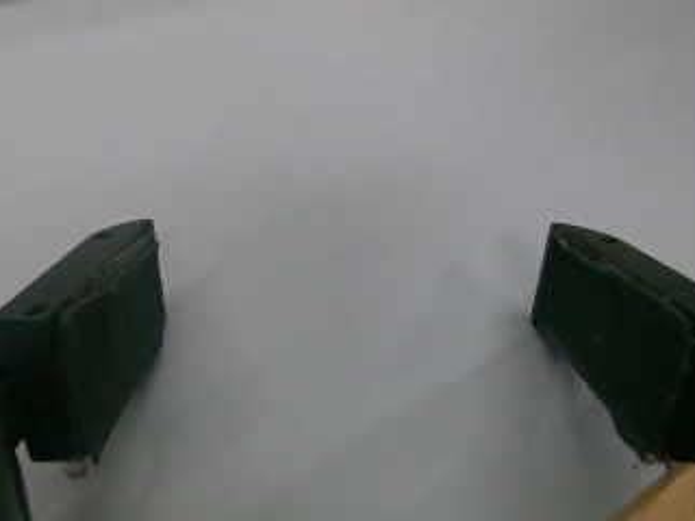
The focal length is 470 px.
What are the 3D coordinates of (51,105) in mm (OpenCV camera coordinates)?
(-90, -47, 137)

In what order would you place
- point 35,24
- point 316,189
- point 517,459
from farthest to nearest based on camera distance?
point 35,24, point 316,189, point 517,459

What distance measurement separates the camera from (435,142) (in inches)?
5.45

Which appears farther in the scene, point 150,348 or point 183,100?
point 183,100

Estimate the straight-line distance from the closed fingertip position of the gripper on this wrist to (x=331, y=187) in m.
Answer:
0.024

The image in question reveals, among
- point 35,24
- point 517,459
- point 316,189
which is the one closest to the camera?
point 517,459

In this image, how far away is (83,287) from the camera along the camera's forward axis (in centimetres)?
6.3

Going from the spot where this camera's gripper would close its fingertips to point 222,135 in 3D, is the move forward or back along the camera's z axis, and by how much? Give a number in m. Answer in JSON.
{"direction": "forward", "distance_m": 0.026}

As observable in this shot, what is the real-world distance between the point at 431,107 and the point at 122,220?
96 millimetres

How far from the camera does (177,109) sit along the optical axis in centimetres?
13.9

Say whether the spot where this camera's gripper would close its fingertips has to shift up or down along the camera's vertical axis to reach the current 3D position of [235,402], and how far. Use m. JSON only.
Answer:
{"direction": "down", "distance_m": 0.033}

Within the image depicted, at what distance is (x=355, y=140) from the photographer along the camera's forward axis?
13.7cm

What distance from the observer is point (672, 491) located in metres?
0.084

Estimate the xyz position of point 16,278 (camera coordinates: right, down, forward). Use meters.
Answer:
(-0.077, 0.004, 0.104)

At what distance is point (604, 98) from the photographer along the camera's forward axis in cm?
15.6

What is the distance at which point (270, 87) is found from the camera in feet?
0.483

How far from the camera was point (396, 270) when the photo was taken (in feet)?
0.371

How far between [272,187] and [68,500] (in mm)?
82

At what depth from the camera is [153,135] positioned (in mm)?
132

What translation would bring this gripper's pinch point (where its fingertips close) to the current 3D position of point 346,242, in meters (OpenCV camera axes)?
(0.001, 0.000, 0.009)

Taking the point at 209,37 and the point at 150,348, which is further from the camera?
the point at 209,37

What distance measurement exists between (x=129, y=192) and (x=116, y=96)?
41mm

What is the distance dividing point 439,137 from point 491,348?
6.6cm

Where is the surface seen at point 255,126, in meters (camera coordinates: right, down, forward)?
(-0.027, -0.039, 0.137)

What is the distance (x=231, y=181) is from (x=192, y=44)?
0.216ft

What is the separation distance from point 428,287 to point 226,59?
0.340 ft

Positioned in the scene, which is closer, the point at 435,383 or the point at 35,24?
the point at 435,383
